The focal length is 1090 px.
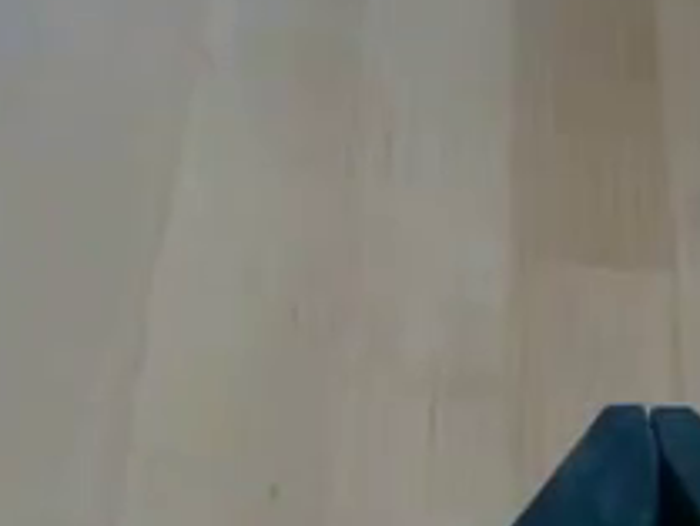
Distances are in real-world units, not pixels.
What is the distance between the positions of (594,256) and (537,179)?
0.096 feet

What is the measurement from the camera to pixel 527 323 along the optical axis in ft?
0.962

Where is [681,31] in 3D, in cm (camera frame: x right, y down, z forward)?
(10.8, -7.5, 34.2)

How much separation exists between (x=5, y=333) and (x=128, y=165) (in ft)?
0.187

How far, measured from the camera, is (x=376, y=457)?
27.5 cm

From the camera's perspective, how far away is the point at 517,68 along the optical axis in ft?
1.092

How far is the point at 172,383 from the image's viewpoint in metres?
0.284

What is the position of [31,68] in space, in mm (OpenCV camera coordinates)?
(-90, -56, 328)

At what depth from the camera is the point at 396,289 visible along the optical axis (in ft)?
0.975

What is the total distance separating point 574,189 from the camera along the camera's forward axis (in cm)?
31.3

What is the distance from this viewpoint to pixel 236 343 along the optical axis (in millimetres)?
290

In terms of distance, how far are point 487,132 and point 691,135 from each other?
0.064 metres

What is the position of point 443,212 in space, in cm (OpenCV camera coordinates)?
(2.8, -1.4, 30.9)

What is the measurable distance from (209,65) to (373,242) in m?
0.076

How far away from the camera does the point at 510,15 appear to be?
343 millimetres

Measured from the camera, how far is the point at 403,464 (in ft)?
0.902
